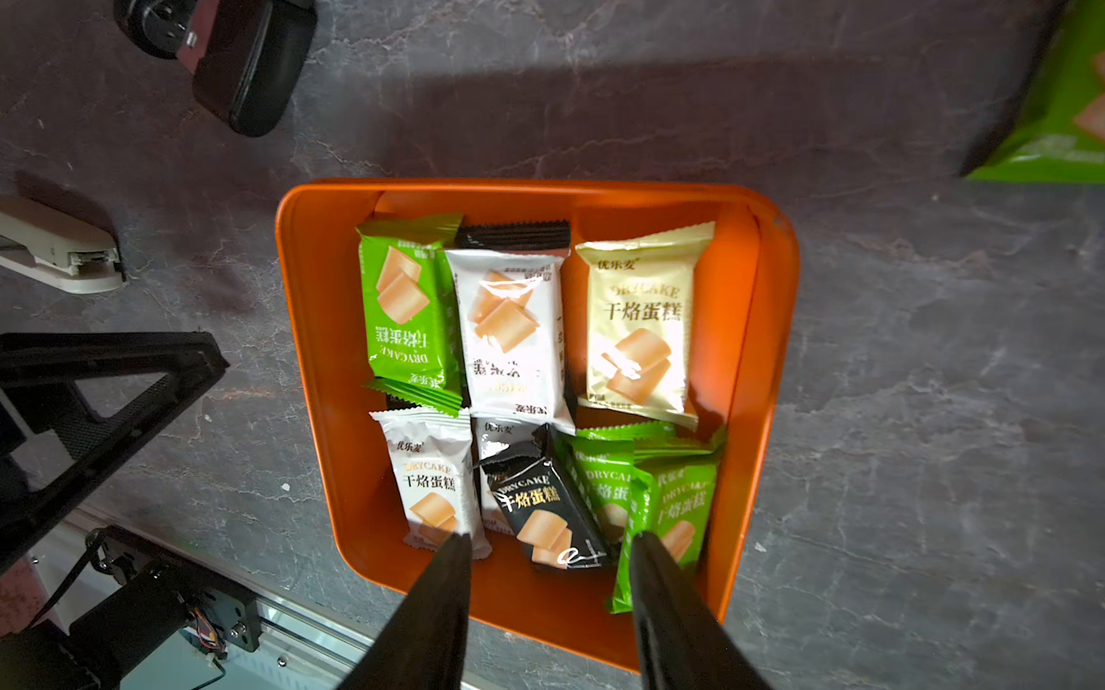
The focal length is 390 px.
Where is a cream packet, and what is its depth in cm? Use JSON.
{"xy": [642, 271], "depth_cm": 15.8}
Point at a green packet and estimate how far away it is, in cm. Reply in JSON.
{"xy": [404, 264], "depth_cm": 17.0}
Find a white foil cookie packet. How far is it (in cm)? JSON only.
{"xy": [427, 437], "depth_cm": 20.2}
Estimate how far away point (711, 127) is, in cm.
15.1
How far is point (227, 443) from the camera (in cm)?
30.5
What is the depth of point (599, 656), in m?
0.171
